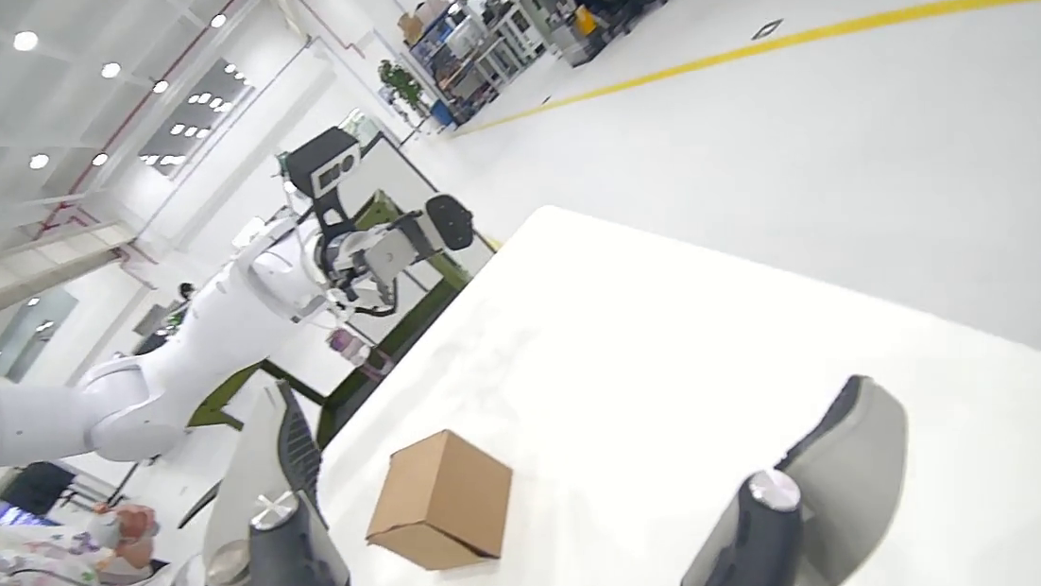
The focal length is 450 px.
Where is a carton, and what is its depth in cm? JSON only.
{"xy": [440, 512], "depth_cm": 33.8}
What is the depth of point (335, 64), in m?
5.74
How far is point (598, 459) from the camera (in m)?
0.35
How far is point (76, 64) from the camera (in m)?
4.24
